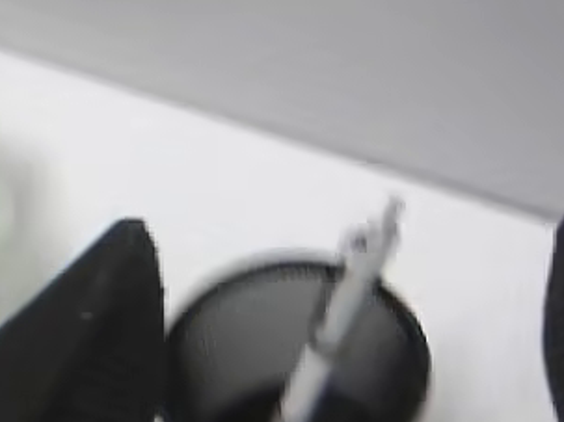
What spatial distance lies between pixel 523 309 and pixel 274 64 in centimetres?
17.0

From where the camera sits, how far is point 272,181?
15.93 inches

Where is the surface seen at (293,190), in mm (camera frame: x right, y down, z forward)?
(5, -9, 402)

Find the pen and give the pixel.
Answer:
(339, 322)

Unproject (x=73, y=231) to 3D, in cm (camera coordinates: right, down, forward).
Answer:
(-8.4, 0.7, 38.6)

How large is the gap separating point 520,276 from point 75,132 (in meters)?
0.20

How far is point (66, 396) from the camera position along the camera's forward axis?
8.8 centimetres

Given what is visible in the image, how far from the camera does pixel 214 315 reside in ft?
1.03

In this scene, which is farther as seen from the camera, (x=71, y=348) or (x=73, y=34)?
(x=73, y=34)

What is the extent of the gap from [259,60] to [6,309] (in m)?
0.17

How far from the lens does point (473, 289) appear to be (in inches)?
14.71

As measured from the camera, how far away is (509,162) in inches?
16.45

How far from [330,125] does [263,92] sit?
0.127 ft

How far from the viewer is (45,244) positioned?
0.38 m

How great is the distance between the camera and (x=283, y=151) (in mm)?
411

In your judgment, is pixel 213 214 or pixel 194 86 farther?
pixel 194 86

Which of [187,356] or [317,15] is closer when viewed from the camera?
[187,356]

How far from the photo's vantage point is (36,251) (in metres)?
0.38
